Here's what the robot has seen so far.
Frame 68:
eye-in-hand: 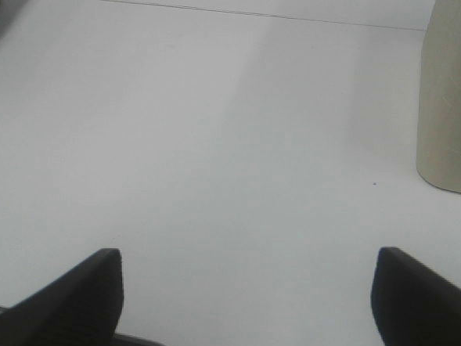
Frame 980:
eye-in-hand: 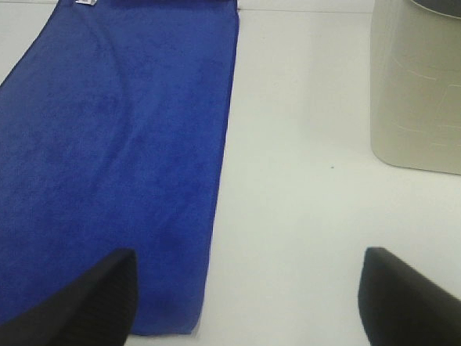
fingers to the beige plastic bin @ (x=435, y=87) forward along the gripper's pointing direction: 0.257 meters
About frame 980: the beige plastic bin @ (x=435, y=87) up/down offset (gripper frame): 0.018 meters up
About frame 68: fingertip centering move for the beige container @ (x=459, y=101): 0.200 meters to the right; 0.005 meters up
